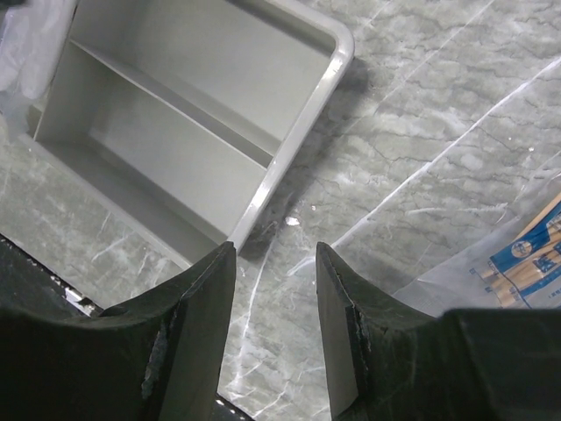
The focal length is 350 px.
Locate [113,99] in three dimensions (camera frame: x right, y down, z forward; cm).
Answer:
(-11.7, -7.3, 23.0)

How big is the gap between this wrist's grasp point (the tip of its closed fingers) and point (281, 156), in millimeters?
45

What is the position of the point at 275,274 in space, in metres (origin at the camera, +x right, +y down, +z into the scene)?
(-0.007, 0.039, 0.209)

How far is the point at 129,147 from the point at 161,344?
19.7 centimetres

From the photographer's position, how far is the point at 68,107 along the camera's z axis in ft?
0.70

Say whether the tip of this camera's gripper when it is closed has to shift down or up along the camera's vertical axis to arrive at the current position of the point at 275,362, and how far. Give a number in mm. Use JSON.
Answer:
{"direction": "down", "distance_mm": 79}

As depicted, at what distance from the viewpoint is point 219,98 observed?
0.676 ft

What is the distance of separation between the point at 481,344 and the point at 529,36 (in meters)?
0.18

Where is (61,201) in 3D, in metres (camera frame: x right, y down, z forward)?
(-0.170, -0.006, 0.258)

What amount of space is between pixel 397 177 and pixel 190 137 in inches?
4.98

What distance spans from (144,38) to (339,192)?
15.8 cm

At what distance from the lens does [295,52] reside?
0.19 m

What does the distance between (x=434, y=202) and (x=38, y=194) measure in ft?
0.93

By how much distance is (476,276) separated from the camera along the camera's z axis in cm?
17.1

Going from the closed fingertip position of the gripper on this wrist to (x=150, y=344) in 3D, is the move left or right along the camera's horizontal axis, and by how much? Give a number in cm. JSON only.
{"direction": "left", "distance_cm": 1.9}

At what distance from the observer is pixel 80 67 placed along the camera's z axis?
20.6 centimetres

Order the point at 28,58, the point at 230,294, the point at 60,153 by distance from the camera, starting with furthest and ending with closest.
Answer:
the point at 60,153, the point at 28,58, the point at 230,294

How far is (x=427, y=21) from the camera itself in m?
0.17

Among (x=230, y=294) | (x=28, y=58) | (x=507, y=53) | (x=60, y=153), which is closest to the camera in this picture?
(x=230, y=294)

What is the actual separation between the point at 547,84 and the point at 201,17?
0.607 ft

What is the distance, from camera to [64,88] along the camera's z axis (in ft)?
0.67

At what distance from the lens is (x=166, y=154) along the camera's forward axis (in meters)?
0.22

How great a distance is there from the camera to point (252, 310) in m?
0.22

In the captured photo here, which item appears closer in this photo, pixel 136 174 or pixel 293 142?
pixel 293 142

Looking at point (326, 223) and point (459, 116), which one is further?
point (326, 223)

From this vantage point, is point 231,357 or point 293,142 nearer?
point 293,142

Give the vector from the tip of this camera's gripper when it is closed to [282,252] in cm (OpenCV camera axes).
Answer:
(0.3, 0.7, 5.6)
